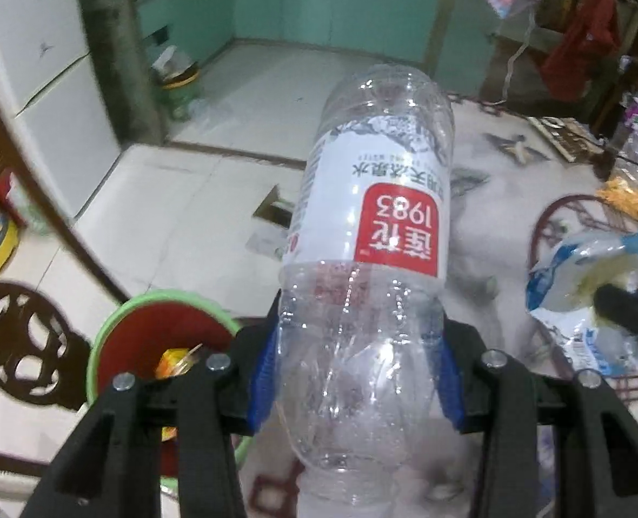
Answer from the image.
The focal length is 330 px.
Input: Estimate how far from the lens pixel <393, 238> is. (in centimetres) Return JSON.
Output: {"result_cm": 8.3}
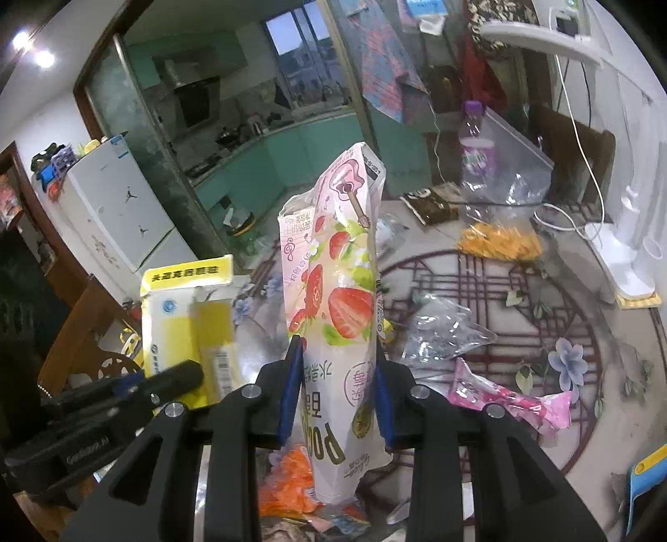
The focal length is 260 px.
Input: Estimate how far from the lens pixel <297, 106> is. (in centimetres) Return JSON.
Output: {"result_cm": 257.3}
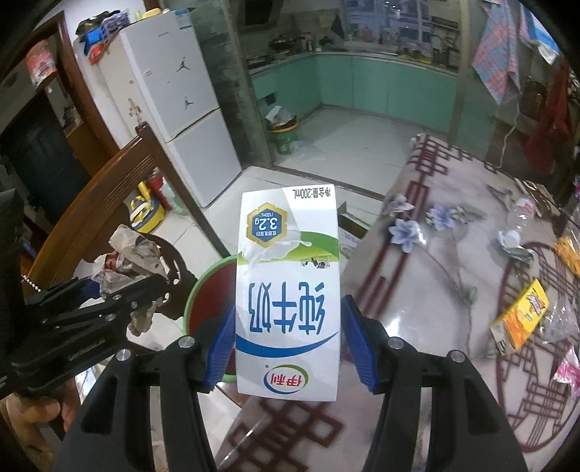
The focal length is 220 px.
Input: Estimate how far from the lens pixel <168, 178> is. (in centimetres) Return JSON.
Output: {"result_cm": 40.9}
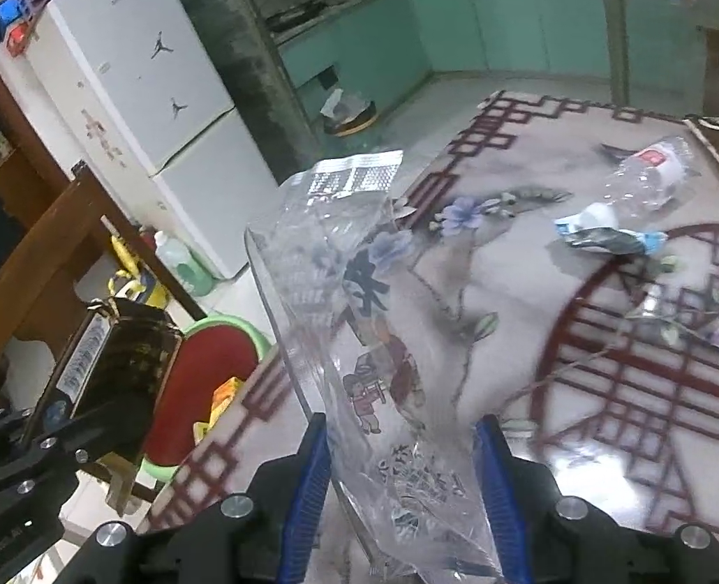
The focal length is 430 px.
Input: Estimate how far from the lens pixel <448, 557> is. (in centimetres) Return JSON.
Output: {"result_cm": 11.2}
